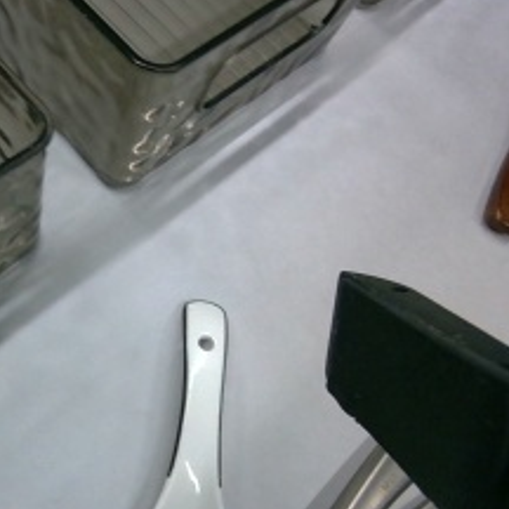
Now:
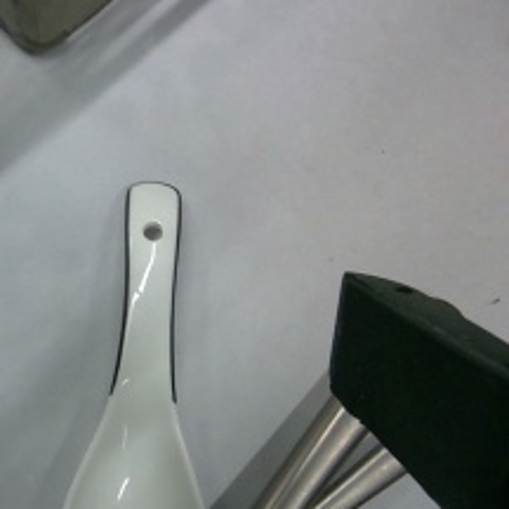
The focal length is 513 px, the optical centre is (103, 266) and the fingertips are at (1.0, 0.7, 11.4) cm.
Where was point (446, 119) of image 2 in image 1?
[430, 271]
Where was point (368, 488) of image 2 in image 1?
out of view
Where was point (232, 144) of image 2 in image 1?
[265, 276]
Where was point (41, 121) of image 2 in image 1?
[116, 242]
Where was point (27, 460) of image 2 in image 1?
out of view
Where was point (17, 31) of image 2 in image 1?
[103, 170]
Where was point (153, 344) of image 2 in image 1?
[205, 435]
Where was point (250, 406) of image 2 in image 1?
[279, 494]
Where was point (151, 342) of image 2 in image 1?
[204, 433]
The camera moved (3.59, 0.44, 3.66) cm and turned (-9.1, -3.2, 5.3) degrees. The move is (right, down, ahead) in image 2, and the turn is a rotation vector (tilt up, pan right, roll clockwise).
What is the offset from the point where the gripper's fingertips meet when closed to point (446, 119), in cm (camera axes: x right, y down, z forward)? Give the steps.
Same point in image 1: (430, 271)
Lens distortion: small
Without the rotation = (430, 271) rotated by (9.1, 3.2, -5.3) degrees = (473, 154)
Disparity in y = 154 − 119 = 35 px
Pixels from centre = 154 − 266 = -112 px
Depth = (focal length × move down − pixels from centre × move ahead) / disparity = (513 × 0.44 − (-112) × 3.66) / 35 = (225.72 − (-409.92)) / 35 = 635.64 / 35 = 18.2 cm
Right of the camera ≈ 12.3 cm
Down from the camera ≈ -5.3 cm
From the fingertips = (right, down, depth) − fingertips = (12.3, -5.3, 18.2) − (1.0, 0.7, 11.4) = (11.3, -6.0, 6.8) cm
Is that point where the fingertips would close? no
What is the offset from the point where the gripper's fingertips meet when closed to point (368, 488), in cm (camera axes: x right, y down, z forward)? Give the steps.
Same point in image 1: out of view, so can't triangulate
Depth ≈ 15.2 cm
Right of the camera = (x − centre x) × depth / focal length = (368 − 103) × 15.2 / 513 = 7.9 cm
Down from the camera = (y − centre y) × depth / focal length = (488 − 266) × 15.2 / 513 = 6.6 cm
From the fingertips = (right, down, depth) − fingertips = (7.9, 6.6, 15.2) − (1.0, 0.7, 11.4) = (6.9, 5.9, 3.8) cm
Is that point where the fingertips would close? no
